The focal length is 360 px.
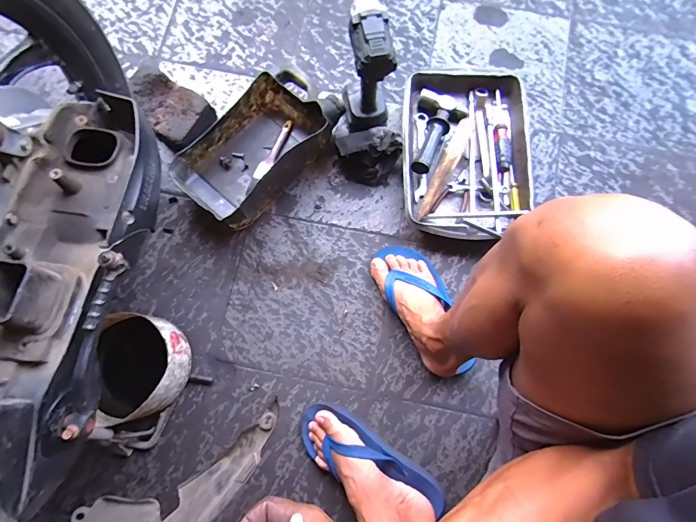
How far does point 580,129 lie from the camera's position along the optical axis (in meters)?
0.764

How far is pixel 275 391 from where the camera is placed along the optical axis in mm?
653

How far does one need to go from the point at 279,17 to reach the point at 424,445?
3.146ft

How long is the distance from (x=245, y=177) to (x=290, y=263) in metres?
0.204

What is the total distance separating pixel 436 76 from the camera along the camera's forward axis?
76.8 cm

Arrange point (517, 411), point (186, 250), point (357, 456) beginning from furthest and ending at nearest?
point (186, 250)
point (357, 456)
point (517, 411)

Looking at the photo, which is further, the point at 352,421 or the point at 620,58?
the point at 620,58

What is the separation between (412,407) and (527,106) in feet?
2.188

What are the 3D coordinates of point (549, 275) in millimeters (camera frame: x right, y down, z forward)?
(136, 10, 243)

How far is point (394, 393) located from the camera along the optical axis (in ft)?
2.160

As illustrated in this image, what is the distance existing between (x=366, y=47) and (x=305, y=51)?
0.350 m

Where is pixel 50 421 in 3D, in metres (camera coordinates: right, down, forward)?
(-0.292, 0.157, 0.354)

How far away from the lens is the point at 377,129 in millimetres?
692

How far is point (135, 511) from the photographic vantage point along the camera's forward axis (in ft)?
1.542

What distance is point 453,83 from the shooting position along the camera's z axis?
77.0 cm

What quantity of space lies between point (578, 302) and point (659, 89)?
0.856 metres

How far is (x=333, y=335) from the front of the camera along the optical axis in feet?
2.222

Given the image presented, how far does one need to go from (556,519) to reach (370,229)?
520 millimetres

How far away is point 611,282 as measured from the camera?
21.2 centimetres

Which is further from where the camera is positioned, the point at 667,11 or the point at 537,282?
the point at 667,11

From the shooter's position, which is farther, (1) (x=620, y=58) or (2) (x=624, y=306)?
(1) (x=620, y=58)

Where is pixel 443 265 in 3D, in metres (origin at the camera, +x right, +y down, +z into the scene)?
(0.186, 0.010, 0.703)

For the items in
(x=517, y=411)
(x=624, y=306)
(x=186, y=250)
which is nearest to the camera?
(x=624, y=306)
